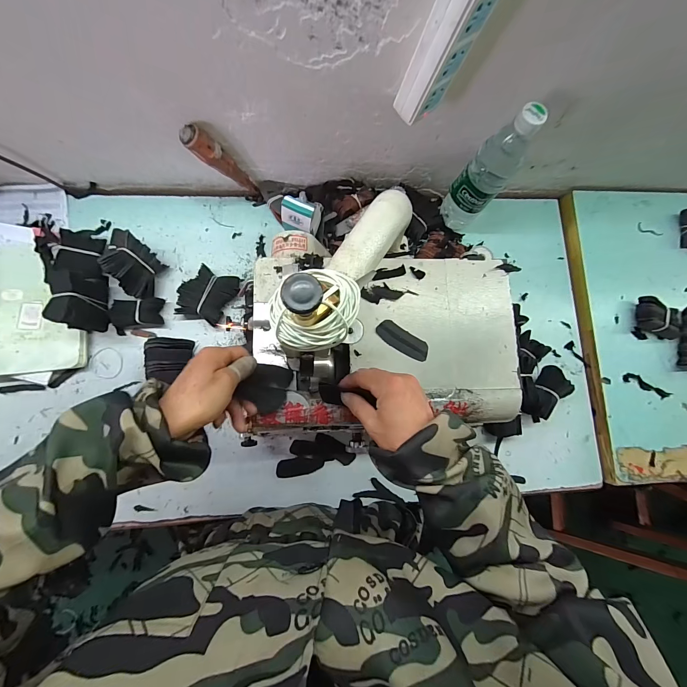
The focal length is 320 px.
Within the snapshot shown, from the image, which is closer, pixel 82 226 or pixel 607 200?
pixel 82 226

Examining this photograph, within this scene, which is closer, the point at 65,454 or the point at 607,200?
the point at 65,454

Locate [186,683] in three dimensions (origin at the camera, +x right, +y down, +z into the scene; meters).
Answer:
(-0.086, 0.187, 0.177)

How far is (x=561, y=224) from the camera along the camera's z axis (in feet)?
2.038

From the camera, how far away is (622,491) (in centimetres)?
120.2

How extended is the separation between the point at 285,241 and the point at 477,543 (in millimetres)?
390

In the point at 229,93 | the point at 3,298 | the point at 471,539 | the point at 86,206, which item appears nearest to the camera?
the point at 471,539

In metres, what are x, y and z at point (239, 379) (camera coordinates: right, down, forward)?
(-0.107, 0.037, 0.331)

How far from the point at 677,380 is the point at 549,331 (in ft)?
0.792

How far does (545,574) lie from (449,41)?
1.592ft

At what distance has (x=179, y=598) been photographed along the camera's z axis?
0.225 metres

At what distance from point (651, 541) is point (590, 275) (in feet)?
3.788

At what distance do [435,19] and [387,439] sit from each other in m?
0.385

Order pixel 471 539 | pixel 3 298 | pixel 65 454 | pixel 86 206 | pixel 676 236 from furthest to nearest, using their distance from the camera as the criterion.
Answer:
pixel 676 236, pixel 86 206, pixel 3 298, pixel 471 539, pixel 65 454

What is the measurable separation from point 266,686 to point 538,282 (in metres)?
0.665

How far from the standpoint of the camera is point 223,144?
47.1 cm

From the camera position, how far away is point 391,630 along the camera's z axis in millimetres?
219

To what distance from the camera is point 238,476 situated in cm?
50.5

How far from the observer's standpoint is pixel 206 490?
0.500 meters

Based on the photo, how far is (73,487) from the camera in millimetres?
245

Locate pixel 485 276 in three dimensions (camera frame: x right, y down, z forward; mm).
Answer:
(194, -91, 436)

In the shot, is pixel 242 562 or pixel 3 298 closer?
pixel 242 562

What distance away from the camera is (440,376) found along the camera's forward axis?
408 mm
